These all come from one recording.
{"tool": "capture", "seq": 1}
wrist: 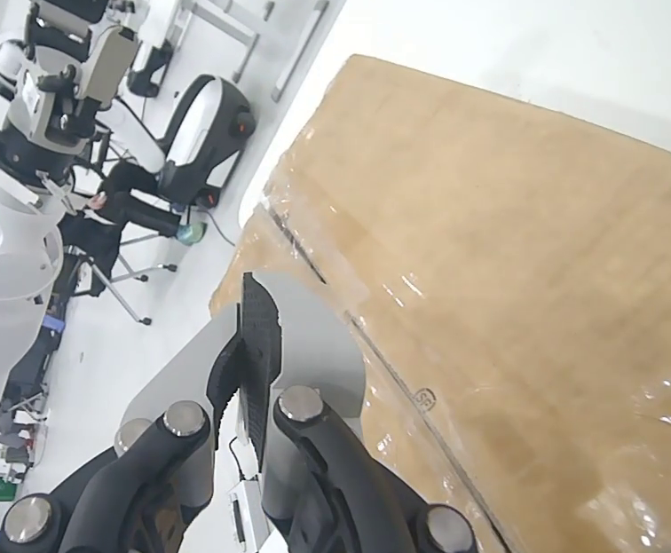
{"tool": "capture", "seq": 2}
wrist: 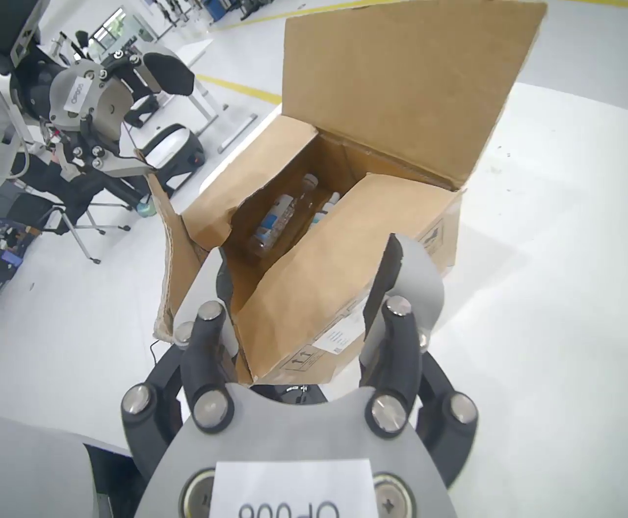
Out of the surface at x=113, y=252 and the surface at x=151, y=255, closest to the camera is the surface at x=151, y=255.
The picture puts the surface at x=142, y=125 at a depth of 3419 mm.
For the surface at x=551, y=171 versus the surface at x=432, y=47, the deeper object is the surface at x=551, y=171.
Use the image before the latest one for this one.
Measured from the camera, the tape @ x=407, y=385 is 183 mm away.
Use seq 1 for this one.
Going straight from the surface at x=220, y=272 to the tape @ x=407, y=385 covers 2019 mm.
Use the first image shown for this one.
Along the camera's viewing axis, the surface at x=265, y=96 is 2188 mm out.
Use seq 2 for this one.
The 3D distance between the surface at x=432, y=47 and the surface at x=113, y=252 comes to 2629 mm.
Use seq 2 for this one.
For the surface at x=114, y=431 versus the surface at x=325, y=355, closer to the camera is the surface at x=325, y=355.
